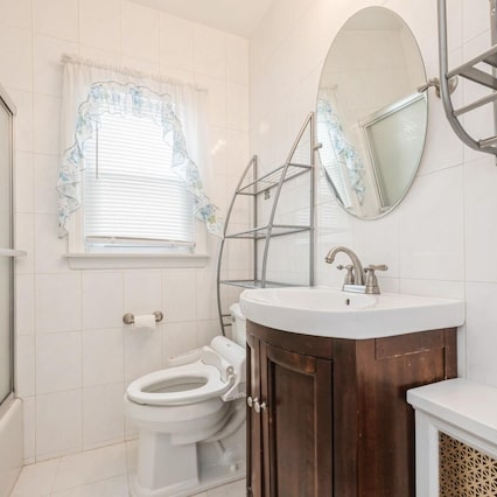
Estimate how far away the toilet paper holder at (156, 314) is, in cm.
189.6
